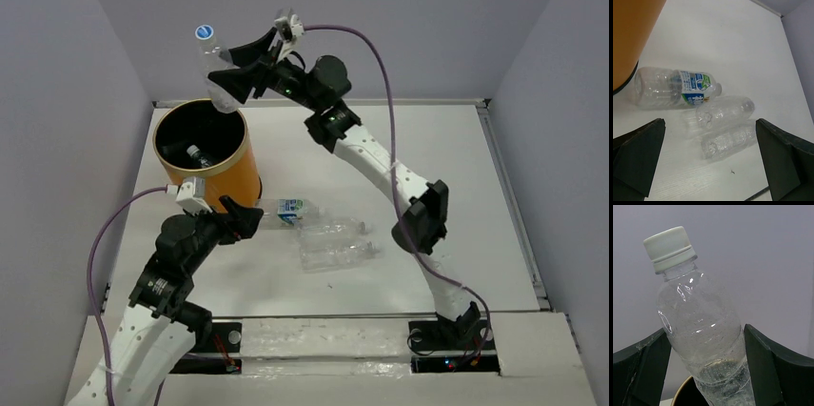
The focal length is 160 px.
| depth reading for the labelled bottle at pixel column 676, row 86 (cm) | 29.6 |
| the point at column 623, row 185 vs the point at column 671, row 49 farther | point at column 671, row 49 |
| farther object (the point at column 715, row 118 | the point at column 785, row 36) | point at column 785, row 36 |
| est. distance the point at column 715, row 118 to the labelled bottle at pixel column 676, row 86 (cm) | 14.4 |
